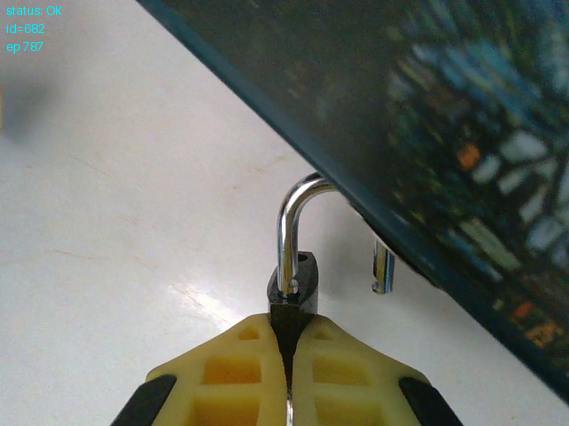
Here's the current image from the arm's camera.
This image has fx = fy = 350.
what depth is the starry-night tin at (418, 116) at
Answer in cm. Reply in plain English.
It's 4.4 cm away.
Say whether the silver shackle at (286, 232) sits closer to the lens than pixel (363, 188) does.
No.
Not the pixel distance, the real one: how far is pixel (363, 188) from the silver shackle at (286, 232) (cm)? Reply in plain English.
Roughly 3.5 cm.
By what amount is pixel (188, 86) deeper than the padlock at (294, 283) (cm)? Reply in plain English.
5.8 cm more distance.
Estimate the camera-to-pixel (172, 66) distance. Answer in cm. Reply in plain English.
Close to 14.4 cm.
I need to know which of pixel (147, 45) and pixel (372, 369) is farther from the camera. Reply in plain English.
Pixel (147, 45) is the farther one.
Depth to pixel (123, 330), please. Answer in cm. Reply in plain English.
Around 16.2 cm.
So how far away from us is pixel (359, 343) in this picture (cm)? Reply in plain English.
I'd say 7.7 cm.
